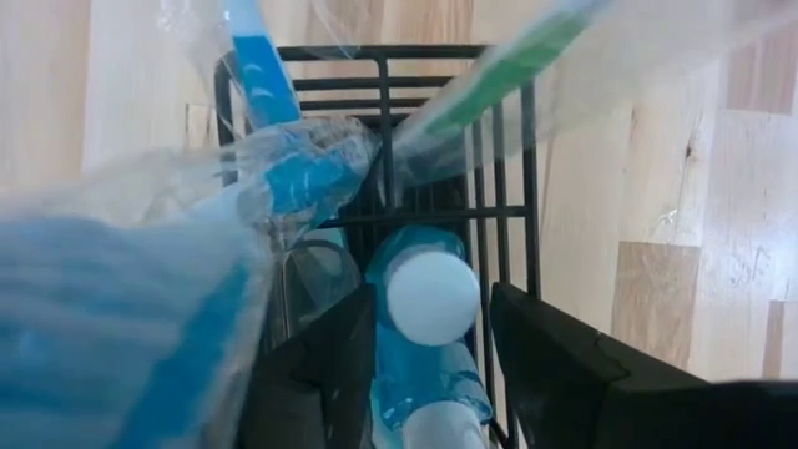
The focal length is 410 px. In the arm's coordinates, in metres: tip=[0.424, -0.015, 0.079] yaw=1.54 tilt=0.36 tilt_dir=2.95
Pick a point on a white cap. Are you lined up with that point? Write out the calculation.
White cap: at (433, 284)
Spot straight below the gripper: (438, 298)
Error right in the picture ≈ -0.004 m
Error up in the picture ≈ 0.006 m
Picture right, in the arm's axes = (cos(yaw), sin(yaw)) = (cos(1.54), sin(1.54)) = (0.031, 1.000)
Picture up, in the arm's axes = (-sin(yaw), cos(yaw)) = (-1.000, 0.031)
Move = error right * picture right + error up * picture up = -0.004 * (0.031, 1.000) + 0.006 * (-1.000, 0.031) = (-0.006, -0.004) m
Goal = tip + move = (0.424, -0.015) + (-0.006, -0.004) = (0.418, -0.019) m
Length of the move = sqrt((-0.006)^2 + (-0.004)^2) = 0.007 m
Lined up (within 0.02 m)? 0.007 < 0.02, so yes
